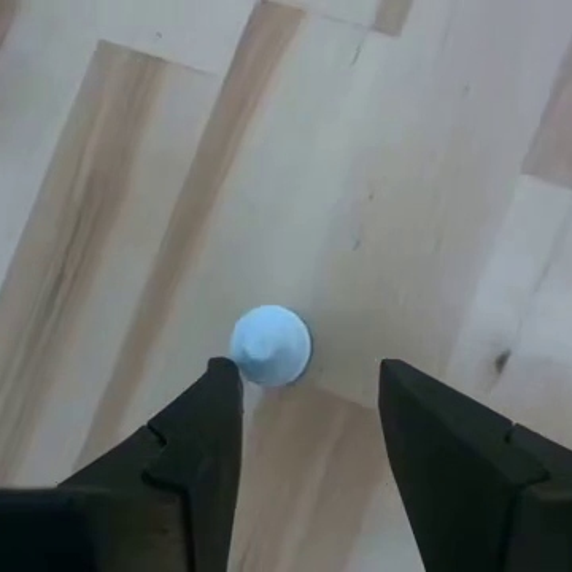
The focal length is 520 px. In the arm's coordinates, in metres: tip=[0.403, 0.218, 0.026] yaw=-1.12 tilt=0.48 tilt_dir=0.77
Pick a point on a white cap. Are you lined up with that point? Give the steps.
White cap: pixel (269, 345)
Spot straight below the gripper: (320, 368)
Error right in the picture ≈ -0.011 m
Error up in the picture ≈ 0.007 m
Picture right, in the arm's axes = (cos(yaw), sin(yaw)) = (cos(-1.12), sin(-1.12)) = (0.436, -0.900)
Picture up, in the arm's axes = (-sin(yaw), cos(yaw)) = (0.900, 0.436)
Move = error right · picture right + error up · picture up = -0.011 · (0.436, -0.900) + 0.007 · (0.900, 0.436) = (0.002, 0.013) m
New position = tip + move = (0.403, 0.218) + (0.002, 0.013) = (0.405, 0.231) m
Length of the move = √(0.002² + 0.013²) = 0.013 m
Lined up (within 0.02 m)? 0.013 < 0.02, so yes
